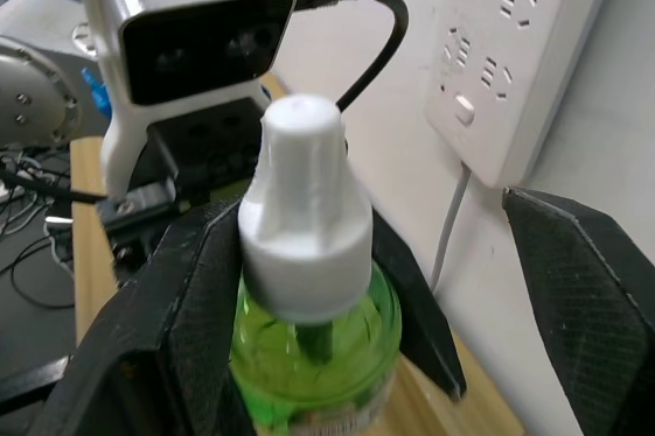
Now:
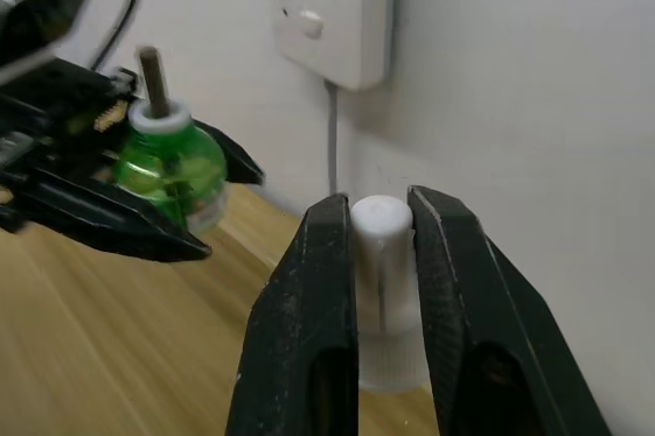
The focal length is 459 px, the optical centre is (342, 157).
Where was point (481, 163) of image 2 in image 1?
hidden
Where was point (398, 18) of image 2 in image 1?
[554, 132]
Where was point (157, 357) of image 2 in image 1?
hidden
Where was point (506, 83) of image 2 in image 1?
[649, 243]
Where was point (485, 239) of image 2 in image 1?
on the gripper
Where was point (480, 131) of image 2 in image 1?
hidden
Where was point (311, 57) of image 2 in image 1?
[455, 139]
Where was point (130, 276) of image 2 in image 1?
hidden
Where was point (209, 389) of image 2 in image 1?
hidden
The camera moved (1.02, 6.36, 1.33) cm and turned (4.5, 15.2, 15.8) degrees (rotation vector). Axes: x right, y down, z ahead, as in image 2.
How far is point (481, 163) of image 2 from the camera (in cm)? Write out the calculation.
Same point in image 1: hidden, so can't triangulate
Depth by eye: about 26.5 cm
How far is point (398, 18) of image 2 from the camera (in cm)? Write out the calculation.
Same point in image 1: (554, 132)
Lens distortion: small
With the camera's turn undone = (554, 132) rotated by (-4.5, -15.2, -15.8) degrees = (412, 132)
Disparity in y = 132 - 18 = 114 px
Pixels from centre = 132 - 157 = -25 px
Depth = (focal length * move down - pixels from centre * move ahead) / disparity = (459 * 6.36 - (-25) * 1.33) / 114 = (2919.24 - (-33.25)) / 114 = 2952.49 / 114 = 25.9 cm
